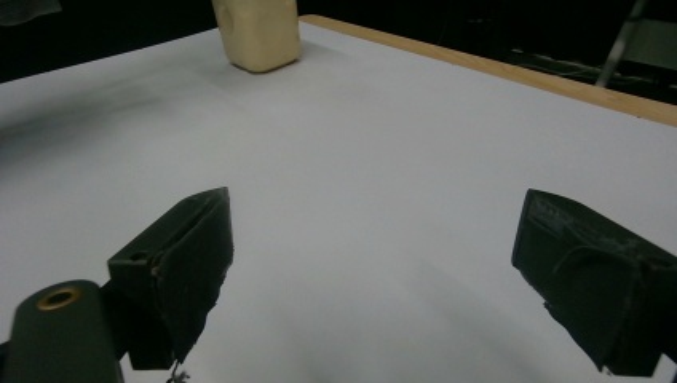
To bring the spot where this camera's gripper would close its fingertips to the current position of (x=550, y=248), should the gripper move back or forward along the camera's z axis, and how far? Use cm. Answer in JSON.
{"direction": "back", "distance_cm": 3.2}

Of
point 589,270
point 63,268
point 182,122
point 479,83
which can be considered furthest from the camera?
point 479,83

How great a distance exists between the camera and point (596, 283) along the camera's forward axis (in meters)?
0.07

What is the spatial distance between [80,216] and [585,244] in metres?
0.31

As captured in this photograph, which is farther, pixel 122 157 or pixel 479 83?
pixel 479 83

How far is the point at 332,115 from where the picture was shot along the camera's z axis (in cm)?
35.1

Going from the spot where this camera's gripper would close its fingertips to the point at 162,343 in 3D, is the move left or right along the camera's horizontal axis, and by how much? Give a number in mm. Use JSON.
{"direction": "left", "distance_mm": 43}

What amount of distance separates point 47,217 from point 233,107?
192 millimetres

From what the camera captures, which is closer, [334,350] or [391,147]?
[334,350]

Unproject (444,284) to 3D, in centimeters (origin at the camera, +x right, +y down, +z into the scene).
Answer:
(6.1, 5.4, 20.0)

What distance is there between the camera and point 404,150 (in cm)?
30.1

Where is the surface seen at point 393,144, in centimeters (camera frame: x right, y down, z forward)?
(4.9, -4.1, 30.9)

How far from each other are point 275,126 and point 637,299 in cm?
31.3

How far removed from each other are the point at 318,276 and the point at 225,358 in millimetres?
65

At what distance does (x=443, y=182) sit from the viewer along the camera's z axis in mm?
266

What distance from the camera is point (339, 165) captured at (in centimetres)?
29.0

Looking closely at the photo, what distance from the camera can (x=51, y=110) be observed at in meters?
0.39

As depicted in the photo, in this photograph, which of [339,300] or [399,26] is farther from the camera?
[399,26]

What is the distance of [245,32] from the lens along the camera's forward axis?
1.317 ft

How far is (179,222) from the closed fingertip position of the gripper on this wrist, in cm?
5.8

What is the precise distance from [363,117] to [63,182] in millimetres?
271

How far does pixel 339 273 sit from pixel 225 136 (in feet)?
0.63

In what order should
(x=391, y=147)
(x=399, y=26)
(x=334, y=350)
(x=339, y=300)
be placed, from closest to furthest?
(x=334, y=350) → (x=339, y=300) → (x=391, y=147) → (x=399, y=26)

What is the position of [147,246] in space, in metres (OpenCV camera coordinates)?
(-0.036, 0.010, 0.065)

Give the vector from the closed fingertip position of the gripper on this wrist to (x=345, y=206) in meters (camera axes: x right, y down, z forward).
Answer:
(-0.003, 0.005, 0.140)

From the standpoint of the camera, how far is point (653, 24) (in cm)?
124.0

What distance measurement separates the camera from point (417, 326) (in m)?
0.18
